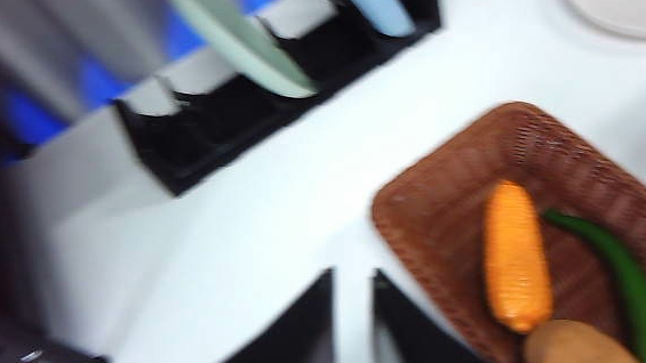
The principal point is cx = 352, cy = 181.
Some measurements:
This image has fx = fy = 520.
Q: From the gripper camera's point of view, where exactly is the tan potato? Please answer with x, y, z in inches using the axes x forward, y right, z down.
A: 14.4, 5.9, 4.7
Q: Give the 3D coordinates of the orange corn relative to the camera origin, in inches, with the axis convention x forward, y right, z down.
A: 16.7, 5.2, 2.6
